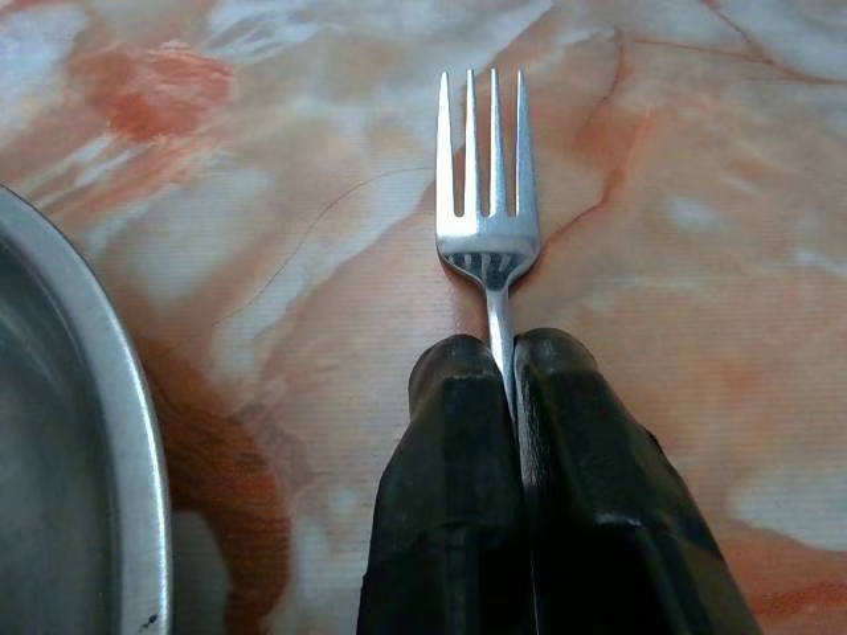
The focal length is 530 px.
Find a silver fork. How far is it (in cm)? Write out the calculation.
Position in the image: (492, 248)
Opposite edges: (437, 248), (540, 242)
Span in pixels = √((540 − 437)² + (248 − 242)²) = 103 px
True span ≈ 2.4 cm
Distance = focal length × true span ÷ span in pixels = 530 × 2.4 ÷ 103 = 12.3 cm
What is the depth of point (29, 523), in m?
0.087
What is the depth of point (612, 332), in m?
0.109
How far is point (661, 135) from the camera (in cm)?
13.8
